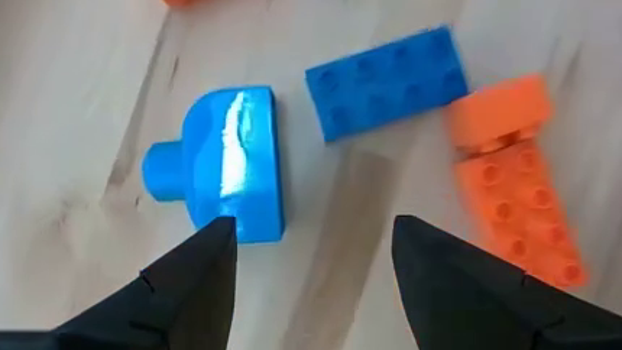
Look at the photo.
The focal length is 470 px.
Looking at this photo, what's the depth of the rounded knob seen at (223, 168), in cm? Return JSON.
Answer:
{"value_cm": 18.5}
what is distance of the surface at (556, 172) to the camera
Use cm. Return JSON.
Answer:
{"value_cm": 22.1}
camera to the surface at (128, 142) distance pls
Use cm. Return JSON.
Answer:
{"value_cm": 21.7}
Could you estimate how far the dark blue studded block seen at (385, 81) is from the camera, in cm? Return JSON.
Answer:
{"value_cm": 20.0}
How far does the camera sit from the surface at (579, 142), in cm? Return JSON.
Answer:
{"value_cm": 22.1}
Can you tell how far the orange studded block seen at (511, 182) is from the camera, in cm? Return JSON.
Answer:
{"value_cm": 20.0}
